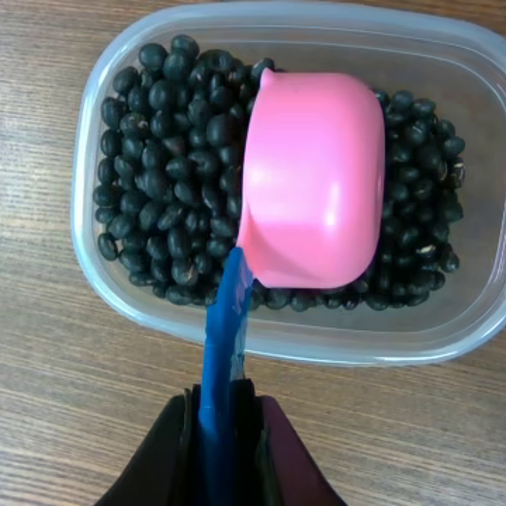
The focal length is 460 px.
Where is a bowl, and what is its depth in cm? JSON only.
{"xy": [436, 56], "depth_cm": 15.4}
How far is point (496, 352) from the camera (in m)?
0.220
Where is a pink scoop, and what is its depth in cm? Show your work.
Position in the image: (315, 160)
Opposite edges: (304, 287), (321, 73)
Size in the image = √((321 − 304)² + (287 − 73)²) = 215 px
True size ≈ 6.7 cm
Depth = focal length × true size / size in the image = 460 × 6.7 / 215 = 14.3 cm
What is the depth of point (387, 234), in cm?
19.4
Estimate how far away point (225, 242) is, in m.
0.168
